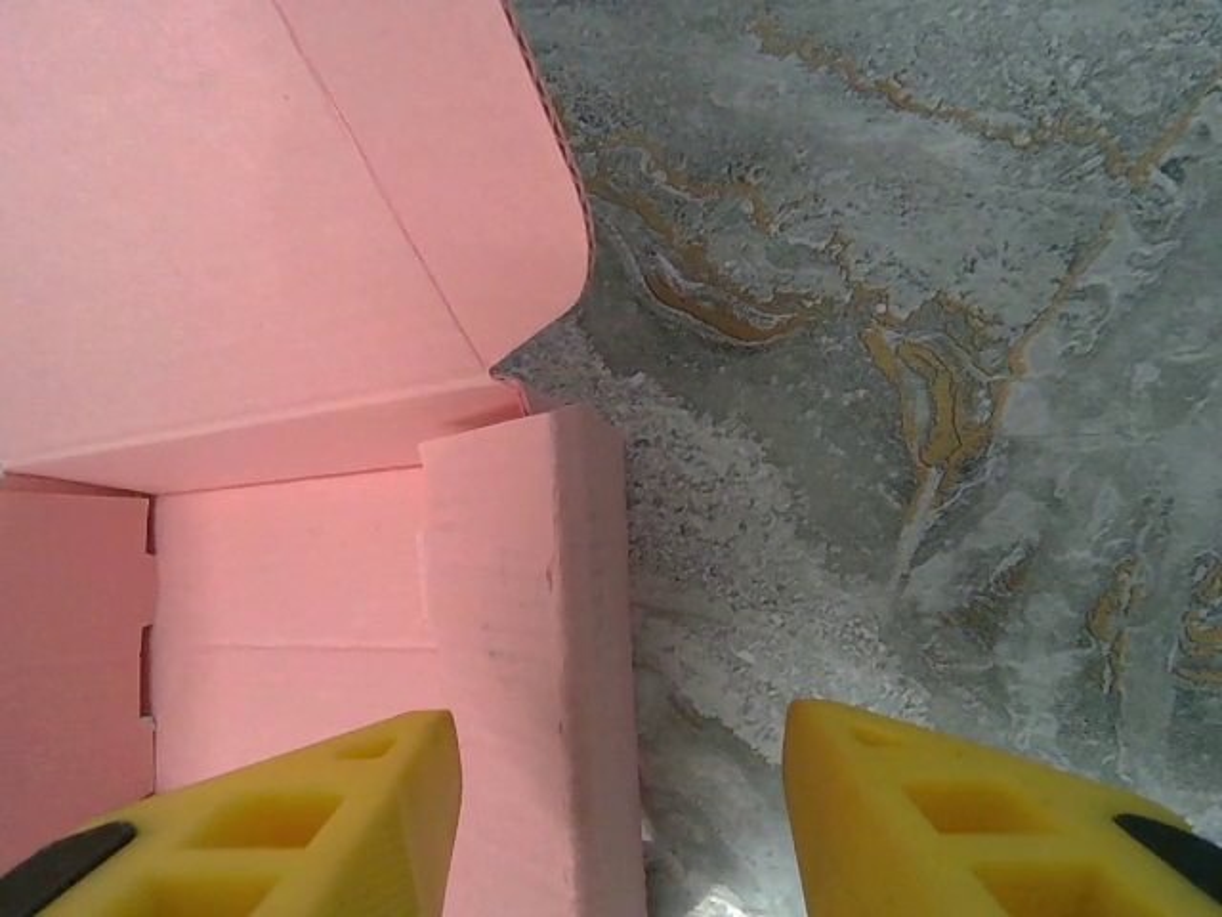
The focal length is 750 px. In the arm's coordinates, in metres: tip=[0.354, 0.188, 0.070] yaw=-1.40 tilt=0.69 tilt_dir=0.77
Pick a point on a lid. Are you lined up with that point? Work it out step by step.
Lid: pixel (287, 214)
Spot straight below the gripper: (739, 674)
Offset right in the picture ≈ -0.035 m
Offset up in the picture ≈ 0.067 m
Picture right, in the arm's axes = (cos(yaw), sin(yaw)) = (cos(-1.40), sin(-1.40)) = (0.170, -0.985)
Picture up, in the arm's axes = (-sin(yaw), cos(yaw)) = (0.985, 0.170)
Move = offset right * picture right + offset up * picture up = -0.035 * (0.170, -0.985) + 0.067 * (0.985, 0.170) = (0.060, 0.046) m
New position = tip + move = (0.354, 0.188) + (0.060, 0.046) = (0.414, 0.234) m
Length of the move = sqrt(0.060^2 + 0.046^2) = 0.076 m
Lined up (within 0.02 m)? 0.076 >= 0.02, so no
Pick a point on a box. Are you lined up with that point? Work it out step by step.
Box: pixel (291, 530)
Spot straight below the gripper: (739, 674)
Offset right in the picture ≈ -0.114 m
Offset up in the picture ≈ 0.030 m
Picture right, in the arm's axes = (cos(yaw), sin(yaw)) = (cos(-1.40), sin(-1.40)) = (0.170, -0.985)
Picture up, in the arm's axes = (-sin(yaw), cos(yaw)) = (0.985, 0.170)
Move = offset right * picture right + offset up * picture up = -0.114 * (0.170, -0.985) + 0.030 * (0.985, 0.170) = (0.010, 0.117) m
New position = tip + move = (0.354, 0.188) + (0.010, 0.117) = (0.364, 0.305) m
Length of the move = sqrt(0.010^2 + 0.117^2) = 0.117 m
Lined up (within 0.02 m)? 0.117 >= 0.02, so no
